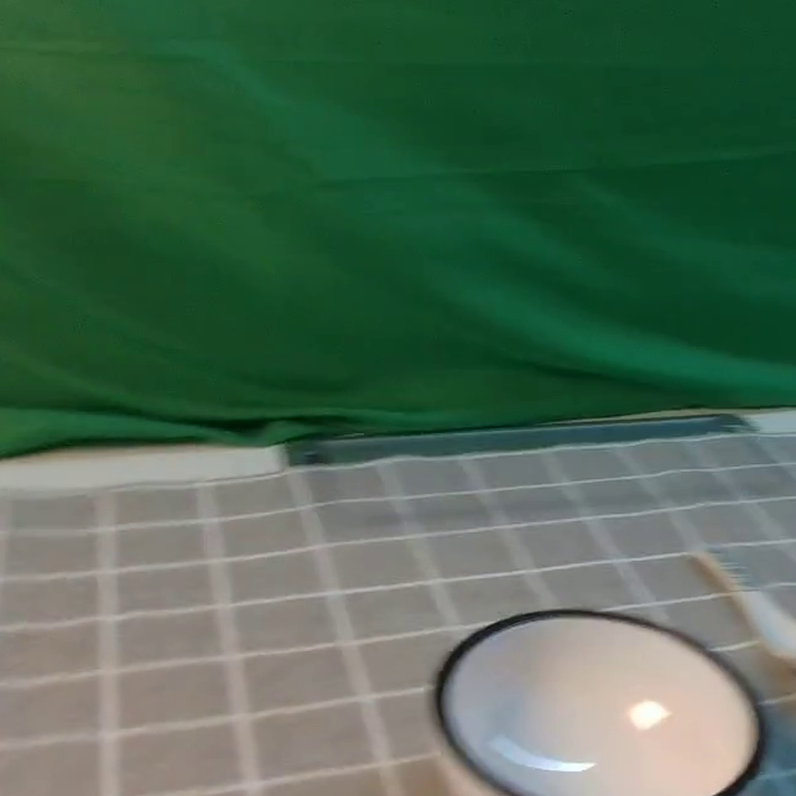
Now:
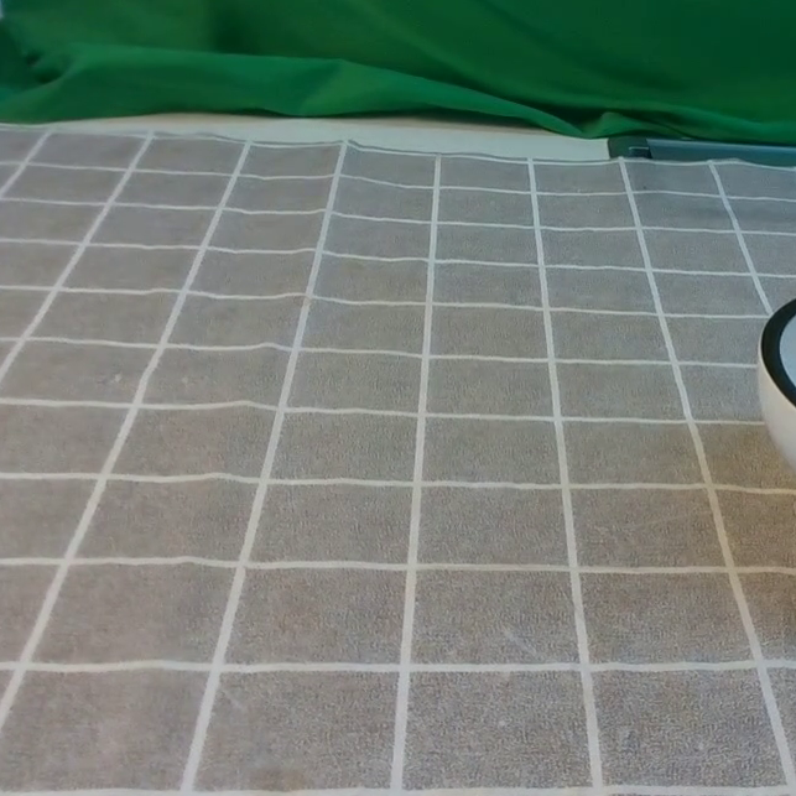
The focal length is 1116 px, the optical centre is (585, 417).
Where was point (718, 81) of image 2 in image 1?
[382, 380]
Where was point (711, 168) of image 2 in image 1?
[381, 469]
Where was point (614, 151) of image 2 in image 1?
[286, 460]
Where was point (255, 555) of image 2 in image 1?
out of view
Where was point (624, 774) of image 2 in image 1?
out of view
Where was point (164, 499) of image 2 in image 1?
out of view
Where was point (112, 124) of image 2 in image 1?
out of view
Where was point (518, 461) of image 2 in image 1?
out of view
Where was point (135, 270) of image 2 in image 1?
out of view
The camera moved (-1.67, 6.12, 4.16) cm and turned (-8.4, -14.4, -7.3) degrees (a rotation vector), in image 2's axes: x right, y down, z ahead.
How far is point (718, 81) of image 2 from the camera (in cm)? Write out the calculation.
Same point in image 1: (382, 380)
Lens distortion: small
Corrected for the turn = (382, 380) rotated by (8.4, 14.4, 7.3) degrees = (680, 208)
Shift in y = 208 - 81 = 127 px
Pixels from centre = 208 - 417 = -209 px
Depth = (focal length * move down - pixels from centre * move ahead) / shift = (1116 * 6.12 - (-209) * 4.16) / 127 = (6829.92 - (-869.44)) / 127 = 7699.36 / 127 = 60.6 cm
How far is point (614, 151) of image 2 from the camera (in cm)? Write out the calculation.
Same point in image 1: (286, 460)
Lens distortion: small
Corrected for the turn = (286, 460) rotated by (8.4, 14.4, 7.3) degrees = (579, 277)
Shift in y = 277 - 151 = 126 px
Pixels from centre = 277 - 417 = -140 px
Depth = (focal length * move down - pixels from centre * move ahead) / shift = (1116 * 6.12 - (-140) * 4.16) / 126 = (6829.92 - (-582.4)) / 126 = 7412.32 / 126 = 58.8 cm
